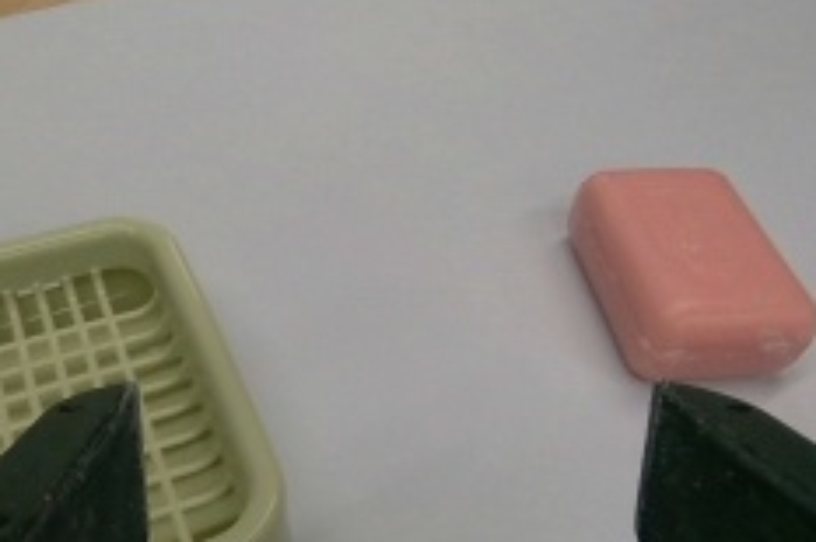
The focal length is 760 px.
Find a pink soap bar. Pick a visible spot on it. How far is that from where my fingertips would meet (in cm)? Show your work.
Where the fingertips would meet: pixel (384, 432), depth ≈ 11.2 cm
Pink soap bar: pixel (705, 298), depth ≈ 22.1 cm
Forward = object depth - fingertip depth = 22.1 - 11.2 = 10.9 cm
Right of the fingertips ≈ 10.5 cm
Down from the fingertips ≈ -3.2 cm
Total distance = √(forward² + right² + down²) = √(10.9² + 10.5² + (-3.2)²) = 15.5 cm
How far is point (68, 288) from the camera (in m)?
0.227
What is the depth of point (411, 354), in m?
0.239
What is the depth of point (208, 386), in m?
0.193
